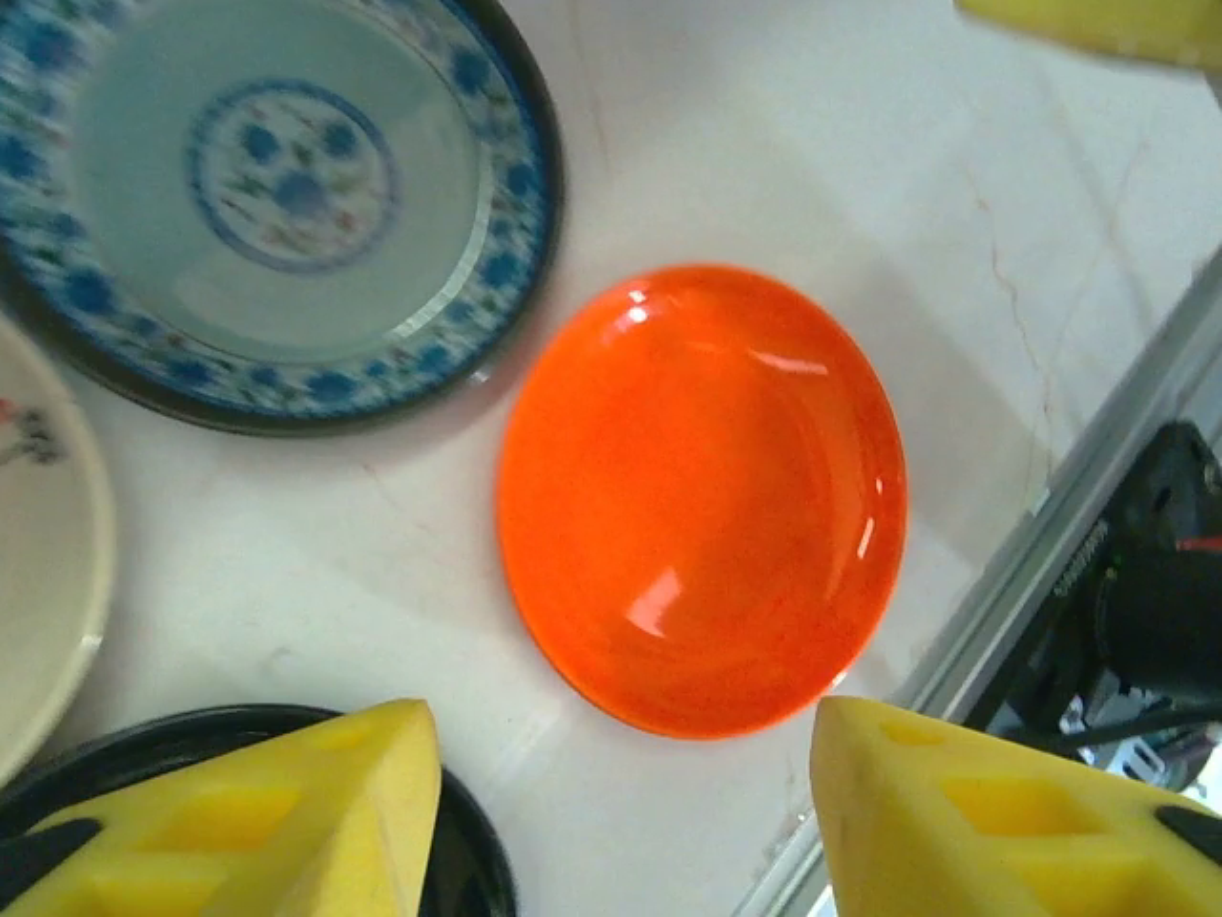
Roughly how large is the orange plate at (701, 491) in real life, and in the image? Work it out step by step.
Physical size ~ 15.0 cm
Edge pixels: (702, 266), (702, 738)
Size in the image = 738 - 266 = 472 px
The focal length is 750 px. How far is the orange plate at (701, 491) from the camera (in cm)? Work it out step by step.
Depth = focal length * physical size / size in the image = 750 * 15.0 / 472 = 23.8 cm
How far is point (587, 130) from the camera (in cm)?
24.5
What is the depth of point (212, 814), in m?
0.07
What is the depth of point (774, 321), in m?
0.26
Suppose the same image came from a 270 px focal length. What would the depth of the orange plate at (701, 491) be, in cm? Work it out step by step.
Depth = focal length * physical size / size in the image = 270 * 15.0 / 472 = 8.6 cm
